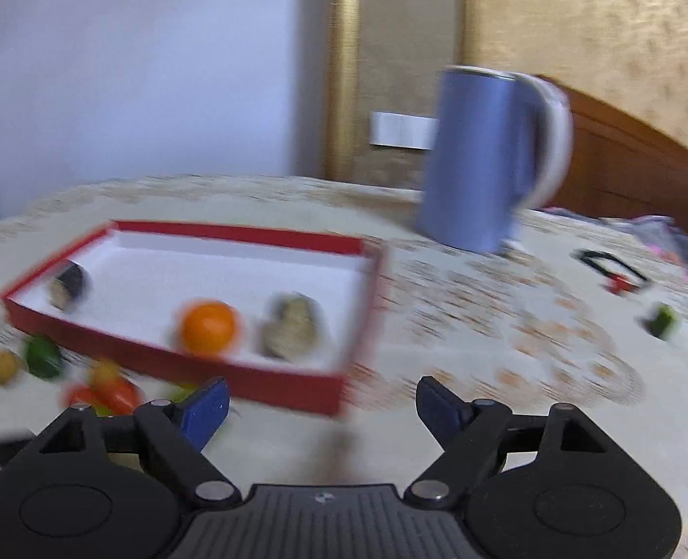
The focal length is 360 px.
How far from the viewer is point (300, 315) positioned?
237mm

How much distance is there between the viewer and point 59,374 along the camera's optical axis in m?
0.19

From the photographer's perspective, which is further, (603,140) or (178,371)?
(603,140)

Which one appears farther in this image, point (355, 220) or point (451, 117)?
point (355, 220)

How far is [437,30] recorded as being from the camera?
2.613 ft

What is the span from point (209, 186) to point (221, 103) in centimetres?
42.2

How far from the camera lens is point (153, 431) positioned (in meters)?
0.07

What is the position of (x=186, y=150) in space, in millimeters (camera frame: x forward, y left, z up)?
(937, 442, 373)

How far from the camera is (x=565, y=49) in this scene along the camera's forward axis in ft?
2.84

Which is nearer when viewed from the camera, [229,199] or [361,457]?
[361,457]

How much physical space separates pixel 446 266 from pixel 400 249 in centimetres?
6.1

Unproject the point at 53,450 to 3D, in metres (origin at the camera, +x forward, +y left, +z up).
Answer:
(0.059, 0.068, -0.040)

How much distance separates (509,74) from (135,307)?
1.541ft

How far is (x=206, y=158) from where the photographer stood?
0.96 m

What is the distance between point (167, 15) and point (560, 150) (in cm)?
103.6

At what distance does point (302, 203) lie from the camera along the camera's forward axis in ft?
1.85

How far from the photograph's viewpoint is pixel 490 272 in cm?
39.3
